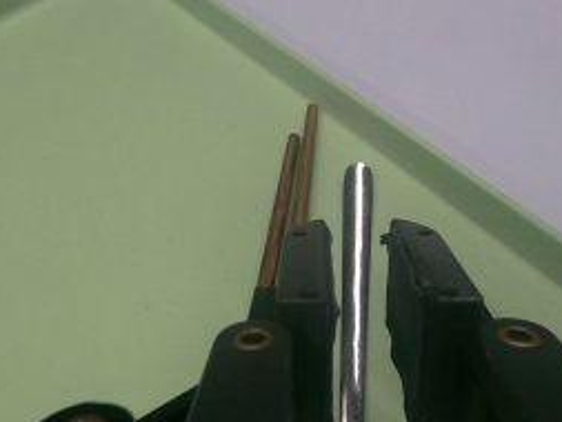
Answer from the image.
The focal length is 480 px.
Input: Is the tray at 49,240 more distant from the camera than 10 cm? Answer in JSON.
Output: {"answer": true}
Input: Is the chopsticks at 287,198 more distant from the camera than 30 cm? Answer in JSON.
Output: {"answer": false}
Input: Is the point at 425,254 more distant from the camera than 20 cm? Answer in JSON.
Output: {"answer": false}
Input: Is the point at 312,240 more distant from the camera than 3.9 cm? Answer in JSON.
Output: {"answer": true}
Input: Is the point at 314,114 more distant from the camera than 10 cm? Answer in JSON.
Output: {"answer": true}
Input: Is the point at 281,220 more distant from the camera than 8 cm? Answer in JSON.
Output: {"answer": true}
